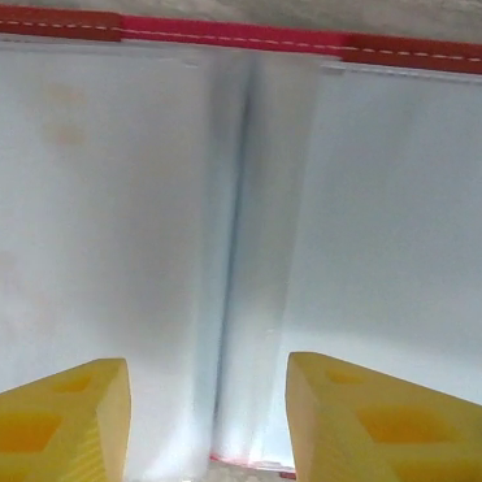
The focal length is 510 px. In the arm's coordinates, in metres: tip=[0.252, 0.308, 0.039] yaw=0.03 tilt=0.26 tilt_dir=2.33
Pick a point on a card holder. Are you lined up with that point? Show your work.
Card holder: pixel (228, 228)
Spot straight below the gripper: (222, 328)
Gap right in the picture ≈ 0.001 m
Gap up in the picture ≈ 0.023 m
Picture right, in the arm's axes = (cos(yaw), sin(yaw)) = (cos(0.03), sin(0.03)) = (1.000, 0.030)
Picture up, in the arm's axes = (-sin(yaw), cos(yaw)) = (-0.030, 1.000)
Move = gap right × picture right + gap up × picture up = 0.001 × (1.000, 0.030) + 0.023 × (-0.030, 1.000) = (0.000, 0.023) m
Target = tip + move = (0.252, 0.308) + (0.000, 0.023) = (0.252, 0.331) m
Distance to move = √(0.000² + 0.023²) = 0.023 m
Lined up (within 0.02 m)? 0.023 ≥ 0.02, so no
